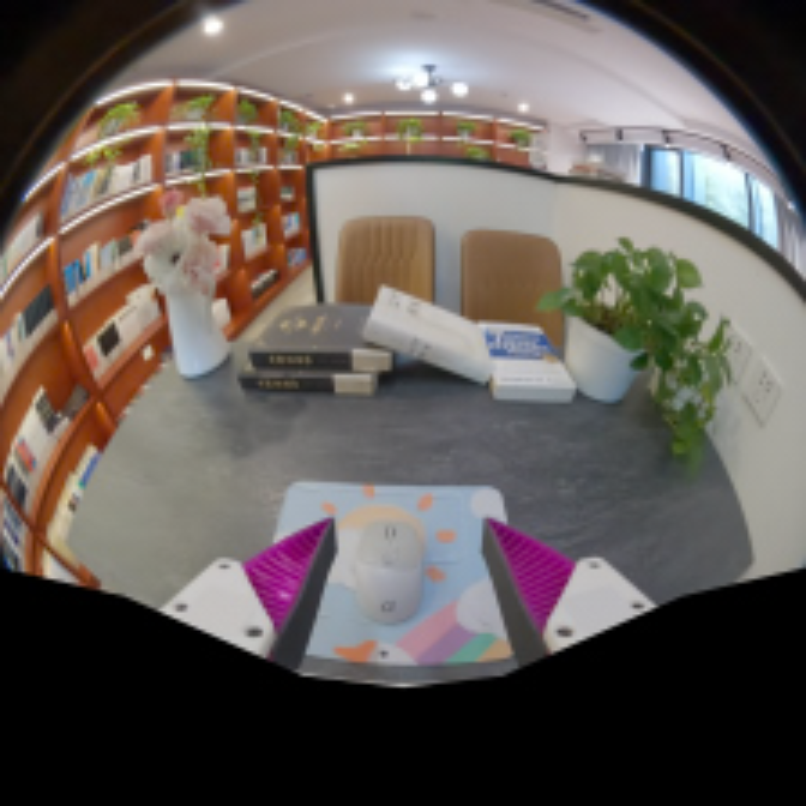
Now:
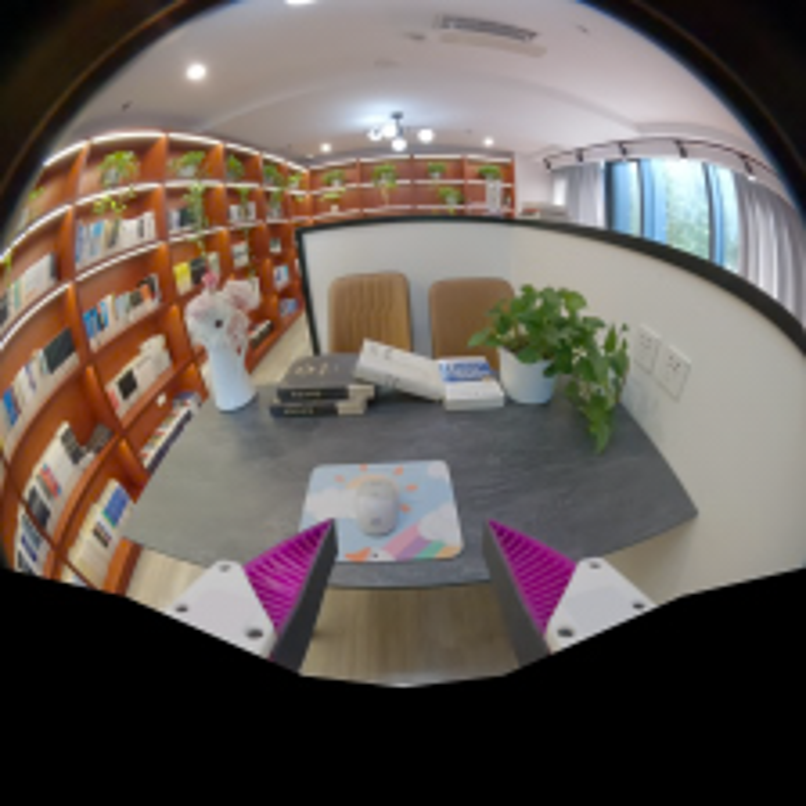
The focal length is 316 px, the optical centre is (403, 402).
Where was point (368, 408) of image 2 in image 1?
[380, 386]
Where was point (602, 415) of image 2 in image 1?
[695, 433]
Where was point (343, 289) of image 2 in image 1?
[357, 232]
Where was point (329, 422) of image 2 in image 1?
[321, 404]
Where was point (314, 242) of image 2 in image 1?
[326, 180]
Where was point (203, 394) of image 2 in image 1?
hidden
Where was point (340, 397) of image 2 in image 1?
[339, 367]
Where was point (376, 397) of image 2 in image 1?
[392, 370]
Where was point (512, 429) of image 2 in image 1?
[586, 439]
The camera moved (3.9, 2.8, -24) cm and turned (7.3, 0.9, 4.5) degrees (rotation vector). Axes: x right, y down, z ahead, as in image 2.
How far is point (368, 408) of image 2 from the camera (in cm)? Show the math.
Same point in image 1: (380, 386)
Lens distortion: small
Without the rotation = (380, 386) rotated by (-7.3, -0.9, -4.5) degrees = (375, 428)
Parallax in y = 428 - 408 = 20 px
Pixels from centre = 428 - 402 = 26 px
Depth = (focal length * move down - pixels from centre * move ahead) / parallax = (316 * 2.8 - 26 * (-24)) / 20 = (884.8 - (-624)) / 20 = 1508.8 / 20 = 75.4 cm
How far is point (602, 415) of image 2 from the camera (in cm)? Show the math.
Same point in image 1: (695, 433)
Lens distortion: too large to triangulate
Estimated depth ≈ 56.0 cm
